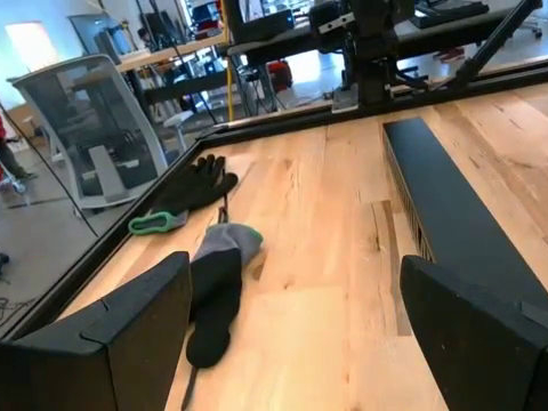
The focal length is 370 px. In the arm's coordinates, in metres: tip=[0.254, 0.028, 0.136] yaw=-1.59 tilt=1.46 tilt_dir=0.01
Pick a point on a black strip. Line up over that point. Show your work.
Black strip: at (457, 230)
Going straight down, the gripper lands: below the picture
Offset right in the picture ≈ 0.104 m
Offset up in the picture ≈ 0.150 m
Picture right, in the arm's axes = (cos(yaw), sin(yaw)) = (cos(-1.59), sin(-1.59)) = (-0.019, -1.000)
Picture up, in the arm's axes = (-sin(yaw), cos(yaw)) = (1.000, -0.019)
Move = offset right · picture right + offset up · picture up = 0.104 · (-0.019, -1.000) + 0.150 · (1.000, -0.019) = (0.148, -0.107) m
New position = tip + move = (0.254, 0.028) + (0.148, -0.107) = (0.402, -0.079) m
Distance to move = √(0.148² + (-0.107)²) = 0.183 m
Lined up before moving (within 0.02 m)? 0.183 ≥ 0.02, so no
